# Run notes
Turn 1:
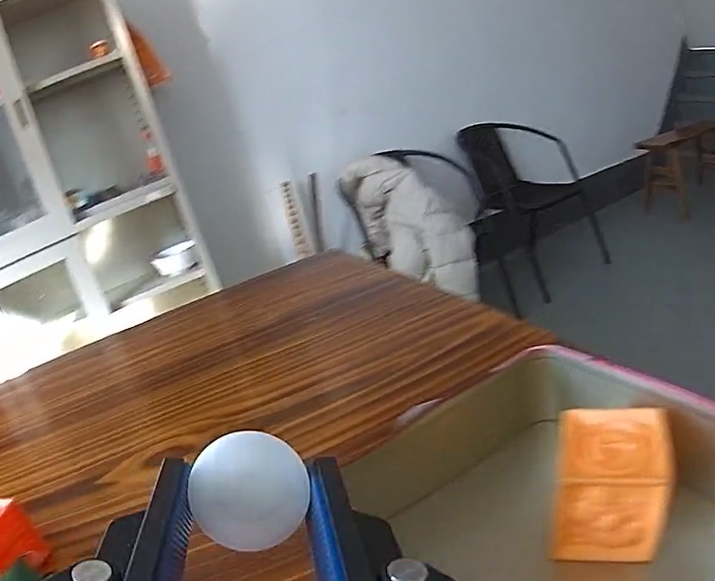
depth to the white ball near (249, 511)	10 centimetres
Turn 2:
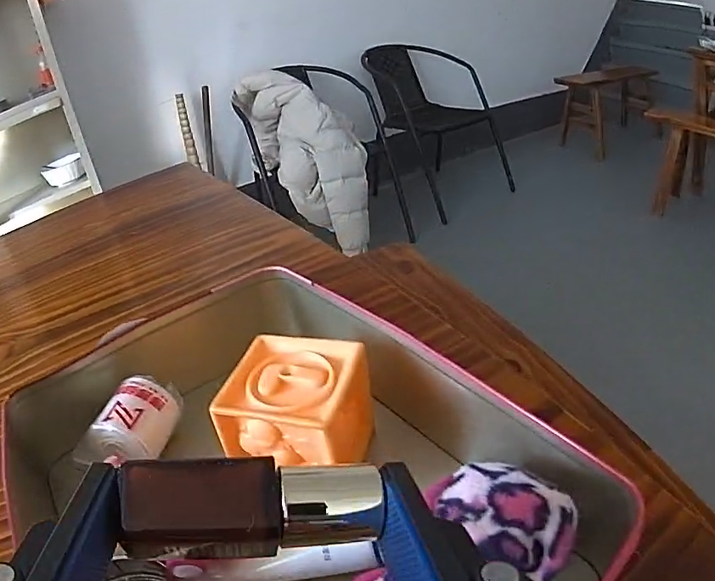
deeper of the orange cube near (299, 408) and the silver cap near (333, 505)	the orange cube
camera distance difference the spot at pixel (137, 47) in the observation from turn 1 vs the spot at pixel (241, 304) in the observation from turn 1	80 centimetres
